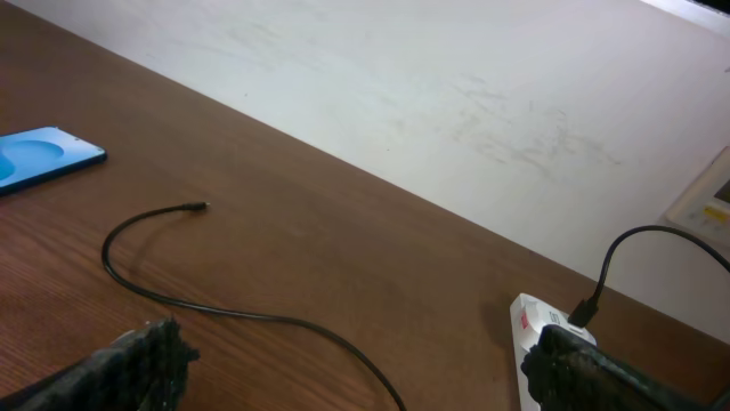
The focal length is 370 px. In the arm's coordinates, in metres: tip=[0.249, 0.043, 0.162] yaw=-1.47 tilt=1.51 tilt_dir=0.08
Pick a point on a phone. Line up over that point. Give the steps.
Phone: at (43, 153)
Spot straight below the gripper: below the picture
Gap right in the picture ~ -0.278 m
Gap up in the picture ~ 0.273 m
Picture right, in the arm's axes = (cos(yaw), sin(yaw)) = (cos(-1.47), sin(-1.47)) = (0.101, -0.995)
Picture up, in the arm's axes = (-sin(yaw), cos(yaw)) = (0.995, 0.101)
Move = gap right * picture right + gap up * picture up = -0.278 * (0.101, -0.995) + 0.273 * (0.995, 0.101) = (0.244, 0.304) m
Goal = tip + move = (0.249, 0.043) + (0.244, 0.304) = (0.493, 0.347) m
Length of the move = sqrt(0.244**2 + 0.304**2) = 0.390 m
Lined up before moving (within 0.02 m)? 0.390 >= 0.02, so no
